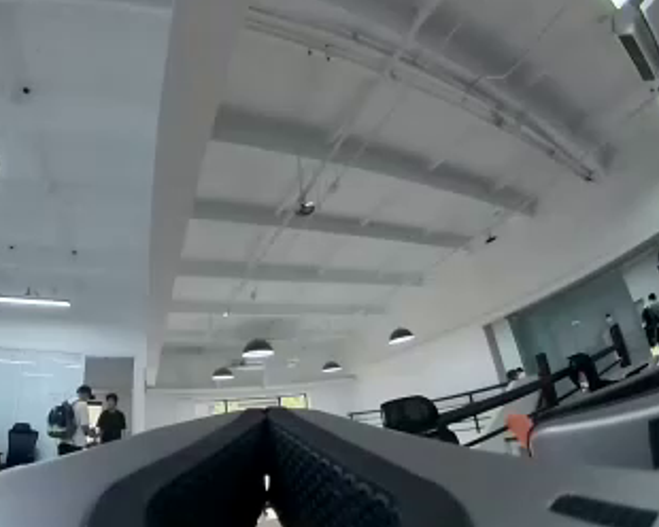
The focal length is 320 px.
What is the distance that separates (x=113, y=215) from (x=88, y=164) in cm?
101.7

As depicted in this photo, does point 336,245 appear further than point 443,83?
Yes

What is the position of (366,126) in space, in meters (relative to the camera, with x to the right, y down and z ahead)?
(0.440, -1.502, 3.413)

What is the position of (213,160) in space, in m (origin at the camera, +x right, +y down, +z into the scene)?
(-1.324, -1.218, 3.464)

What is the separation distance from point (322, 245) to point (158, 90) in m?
3.75

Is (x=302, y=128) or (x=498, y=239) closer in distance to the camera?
(x=302, y=128)

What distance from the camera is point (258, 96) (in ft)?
9.15

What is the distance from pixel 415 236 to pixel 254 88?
13.653 ft

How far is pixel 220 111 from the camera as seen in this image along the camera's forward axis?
9.239 ft

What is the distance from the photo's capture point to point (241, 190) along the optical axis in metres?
4.05

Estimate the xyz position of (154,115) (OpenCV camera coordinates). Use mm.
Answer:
(-1660, -1463, 2641)

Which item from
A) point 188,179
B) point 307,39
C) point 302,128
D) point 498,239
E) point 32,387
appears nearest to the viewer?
point 188,179

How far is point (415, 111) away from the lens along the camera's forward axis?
3366 millimetres

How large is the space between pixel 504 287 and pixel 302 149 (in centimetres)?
531.2

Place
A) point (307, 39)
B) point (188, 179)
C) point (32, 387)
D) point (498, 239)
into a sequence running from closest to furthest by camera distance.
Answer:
point (188, 179), point (307, 39), point (32, 387), point (498, 239)

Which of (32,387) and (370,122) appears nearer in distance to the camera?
(370,122)

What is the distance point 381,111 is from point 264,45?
1432 millimetres

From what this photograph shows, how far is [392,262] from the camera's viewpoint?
6.93 m

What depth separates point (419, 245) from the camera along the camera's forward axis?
6.25 meters

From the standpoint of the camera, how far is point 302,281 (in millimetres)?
6257

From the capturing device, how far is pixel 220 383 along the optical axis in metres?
6.36

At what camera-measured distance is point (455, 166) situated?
173.19 inches

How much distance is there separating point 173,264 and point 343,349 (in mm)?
6538
